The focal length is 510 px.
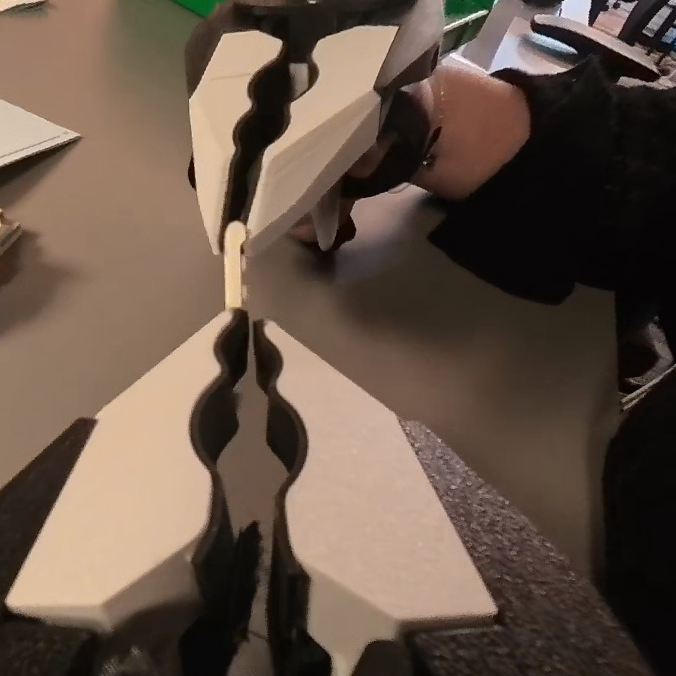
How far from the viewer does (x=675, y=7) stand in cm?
445.4

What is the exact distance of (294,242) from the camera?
0.914ft

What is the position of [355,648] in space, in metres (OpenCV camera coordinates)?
(0.001, 0.042, 0.068)

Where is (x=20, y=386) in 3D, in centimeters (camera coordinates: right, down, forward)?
(-11.5, 1.8, 16.4)

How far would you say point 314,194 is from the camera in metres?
0.15

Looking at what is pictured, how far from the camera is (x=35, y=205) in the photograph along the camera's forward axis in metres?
0.23

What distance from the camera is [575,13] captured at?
137.7 cm

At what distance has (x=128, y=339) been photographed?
0.643 ft

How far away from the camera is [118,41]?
0.37 m

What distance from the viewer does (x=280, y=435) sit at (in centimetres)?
10.3

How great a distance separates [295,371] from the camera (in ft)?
0.36

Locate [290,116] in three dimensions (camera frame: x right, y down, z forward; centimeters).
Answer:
(-1.6, -6.4, 15.4)

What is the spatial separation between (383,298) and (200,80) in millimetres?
137
